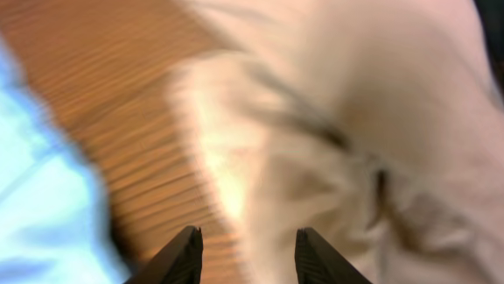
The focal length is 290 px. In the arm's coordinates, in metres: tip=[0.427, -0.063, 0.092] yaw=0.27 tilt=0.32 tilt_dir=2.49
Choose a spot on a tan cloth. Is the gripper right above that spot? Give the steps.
Tan cloth: at (266, 89)
Spot straight below the gripper: (275, 167)
Error right in the picture ~ -0.008 m
Error up in the picture ~ 0.049 m
Picture right, in the arm's axes = (cos(yaw), sin(yaw)) = (cos(0.27), sin(0.27)) = (0.964, 0.267)
Picture up, in the arm's axes = (-sin(yaw), cos(yaw)) = (-0.267, 0.964)
Move = error right * picture right + error up * picture up = -0.008 * (0.964, 0.267) + 0.049 * (-0.267, 0.964) = (-0.021, 0.045) m
Target = tip + move = (0.427, -0.063) + (-0.021, 0.045) = (0.406, -0.018) m
Distance to move = sqrt((-0.021)**2 + 0.045**2) = 0.050 m
Lined up (within 0.02 m)? 0.050 >= 0.02, so no
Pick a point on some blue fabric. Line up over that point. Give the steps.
Blue fabric: at (43, 253)
Spot straight below the gripper: (275, 167)
Error right in the picture ~ -0.205 m
Error up in the picture ~ -0.095 m
Picture right, in the arm's axes = (cos(yaw), sin(yaw)) = (cos(0.27), sin(0.27)) = (0.964, 0.267)
Picture up, in the arm's axes = (-sin(yaw), cos(yaw)) = (-0.267, 0.964)
Move = error right * picture right + error up * picture up = -0.205 * (0.964, 0.267) + (-0.095) * (-0.267, 0.964) = (-0.172, -0.146) m
Target = tip + move = (0.427, -0.063) + (-0.172, -0.146) = (0.255, -0.209) m
Distance to move = sqrt((-0.172)**2 + (-0.146)**2) = 0.226 m
Already lined up (within 0.02 m)? 0.226 >= 0.02, so no
